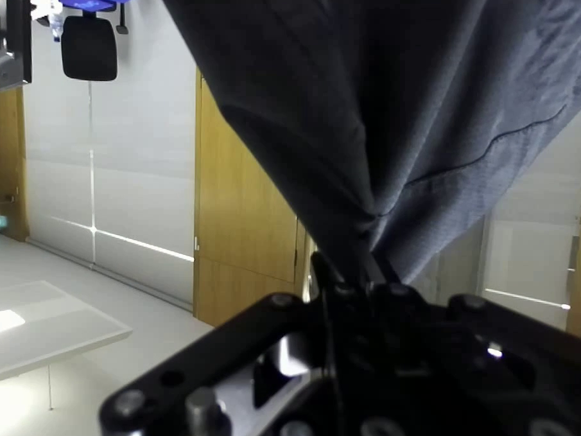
Which is closer: the spot at pixel [144, 127], the spot at pixel [275, 232]? Answer in JSON.
=> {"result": "spot at pixel [275, 232]"}
camera to the spot at pixel [263, 231] longer than camera to the spot at pixel [113, 171]? Answer in JSON.
=> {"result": false}
what is distance between the spot at pixel [150, 310] and the spot at pixel [113, 171]
Use metres. Answer in JSON.
=> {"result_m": 1.45}
How far away from the viewer does the spot at pixel [176, 88] sit (metres)? Answer in JSON.
=> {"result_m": 3.46}
ok so the spot at pixel [150, 310] and the spot at pixel [68, 123], which one is further away from the camera in this shot
Answer in JSON.
=> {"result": "spot at pixel [68, 123]"}
